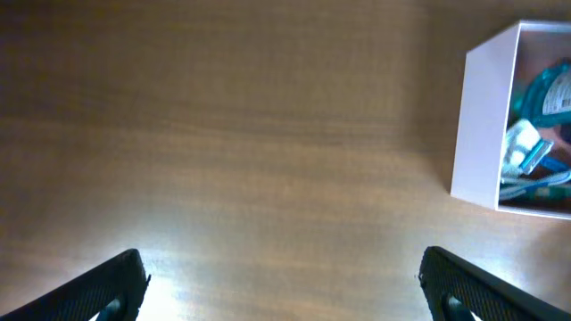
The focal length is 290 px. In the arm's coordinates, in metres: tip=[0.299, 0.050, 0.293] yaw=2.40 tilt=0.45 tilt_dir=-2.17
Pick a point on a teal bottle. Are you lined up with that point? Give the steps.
Teal bottle: at (542, 106)
Where the gripper would land: (301, 184)
Gap right in the image ≈ 0.284 m
Gap up in the image ≈ 0.099 m
Image right, in the arm's axes = (cos(yaw), sin(yaw)) = (cos(2.40), sin(2.40)) = (-0.737, 0.675)
Image up, in the arm's axes = (-sin(yaw), cos(yaw)) = (-0.675, -0.737)
Move = gap right × image right + gap up × image up = 0.284 × (-0.737, 0.675) + 0.099 × (-0.675, -0.737) = (-0.276, 0.119) m
Target = tip + move = (0.299, 0.050) + (-0.276, 0.119) = (0.023, 0.169) m
Distance to move = √((-0.276)² + 0.119²) = 0.301 m
Lined up (within 0.02 m)? 0.301 ≥ 0.02, so no
